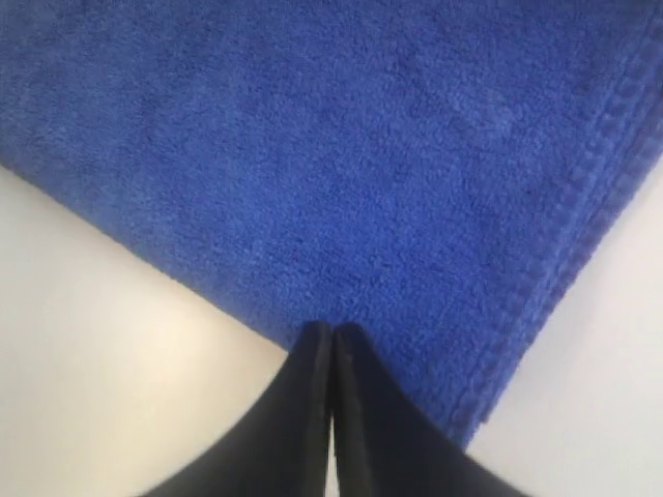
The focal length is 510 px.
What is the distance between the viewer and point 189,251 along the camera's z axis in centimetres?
14.8

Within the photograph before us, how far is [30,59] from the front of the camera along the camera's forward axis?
173mm

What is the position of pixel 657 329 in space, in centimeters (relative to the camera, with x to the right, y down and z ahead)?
(7.9, 2.5, 12.4)

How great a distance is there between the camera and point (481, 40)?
0.457 ft

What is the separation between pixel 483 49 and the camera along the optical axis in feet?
0.456

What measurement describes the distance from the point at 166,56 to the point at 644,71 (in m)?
0.135

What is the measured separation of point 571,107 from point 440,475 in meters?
0.103

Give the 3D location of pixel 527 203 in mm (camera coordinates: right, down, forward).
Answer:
(50, -6, 130)

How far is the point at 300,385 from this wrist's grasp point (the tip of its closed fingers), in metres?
0.034

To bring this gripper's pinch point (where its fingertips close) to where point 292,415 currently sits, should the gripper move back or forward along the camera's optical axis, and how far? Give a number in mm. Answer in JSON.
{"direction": "back", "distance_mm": 42}

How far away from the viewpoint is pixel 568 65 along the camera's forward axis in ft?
0.436

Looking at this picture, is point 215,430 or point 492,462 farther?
point 215,430

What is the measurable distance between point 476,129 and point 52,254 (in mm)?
152

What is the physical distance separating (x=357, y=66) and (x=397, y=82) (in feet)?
0.041

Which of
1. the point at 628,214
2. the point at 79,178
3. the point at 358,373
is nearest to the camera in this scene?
the point at 358,373

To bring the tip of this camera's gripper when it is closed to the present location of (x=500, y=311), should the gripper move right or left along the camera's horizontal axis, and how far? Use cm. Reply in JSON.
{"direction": "right", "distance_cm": 4.3}

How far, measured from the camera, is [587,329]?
0.425 feet

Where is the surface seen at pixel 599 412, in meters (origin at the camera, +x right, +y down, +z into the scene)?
(0.067, 0.047, 0.128)

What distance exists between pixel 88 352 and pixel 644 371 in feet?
0.559

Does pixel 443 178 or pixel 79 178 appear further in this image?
pixel 79 178

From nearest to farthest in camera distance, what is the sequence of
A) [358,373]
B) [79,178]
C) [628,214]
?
[358,373] < [628,214] < [79,178]

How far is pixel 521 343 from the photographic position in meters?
0.126

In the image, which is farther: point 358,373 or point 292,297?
point 292,297

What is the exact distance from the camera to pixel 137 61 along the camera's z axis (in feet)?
0.542

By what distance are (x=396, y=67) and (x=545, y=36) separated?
0.129 ft

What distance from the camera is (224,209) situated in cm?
14.8

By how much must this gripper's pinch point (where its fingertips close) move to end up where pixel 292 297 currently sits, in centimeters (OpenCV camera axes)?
(-1.0, -1.3, 1.8)
